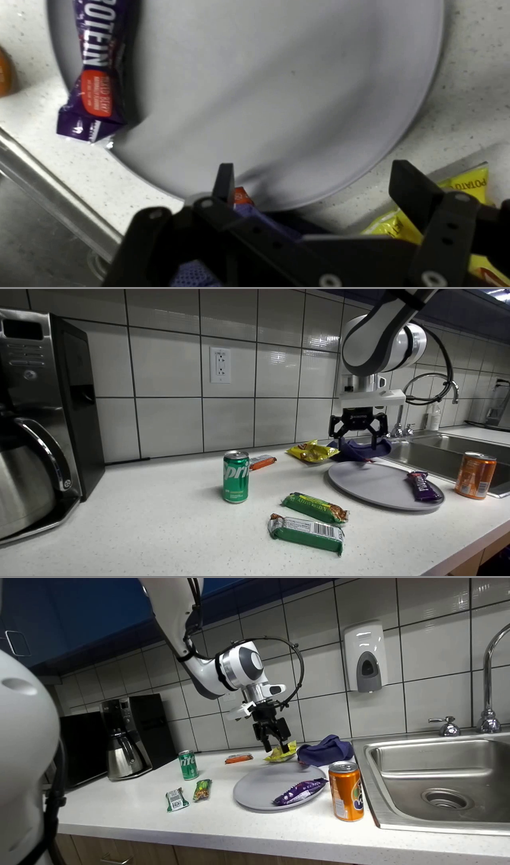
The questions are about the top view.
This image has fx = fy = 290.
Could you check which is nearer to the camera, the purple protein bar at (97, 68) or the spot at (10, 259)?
the purple protein bar at (97, 68)
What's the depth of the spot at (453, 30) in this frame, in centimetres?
~19.3 cm
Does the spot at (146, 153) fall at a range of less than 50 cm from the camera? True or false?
true
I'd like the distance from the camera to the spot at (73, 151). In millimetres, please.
~267 mm
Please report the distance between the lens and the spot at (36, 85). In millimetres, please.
~242 mm
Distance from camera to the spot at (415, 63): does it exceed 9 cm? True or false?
true
